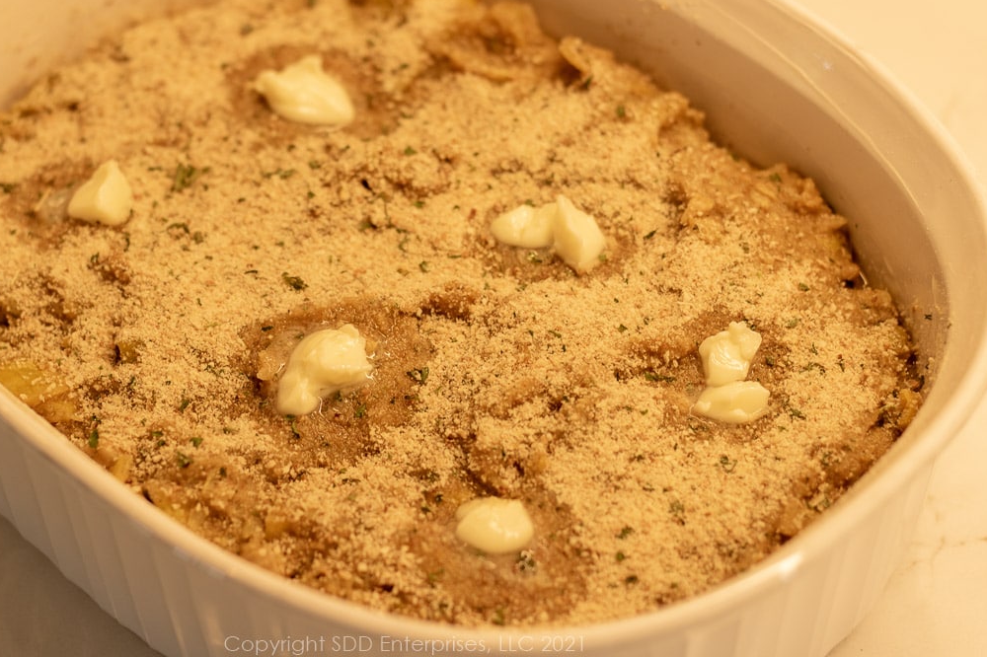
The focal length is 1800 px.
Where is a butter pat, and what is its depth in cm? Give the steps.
Position in the image: (553, 233)
Endpoints: (493, 219), (605, 245)
Size in pixels = √((605 − 493)² + (245 − 219)²) = 115 px
True size ≈ 2.7 cm
Depth = focal length × true size / size in pixels = 1800 × 2.7 / 115 = 42.3 cm
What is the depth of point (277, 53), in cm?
48.5
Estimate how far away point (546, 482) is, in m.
0.38
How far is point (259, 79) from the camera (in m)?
0.47
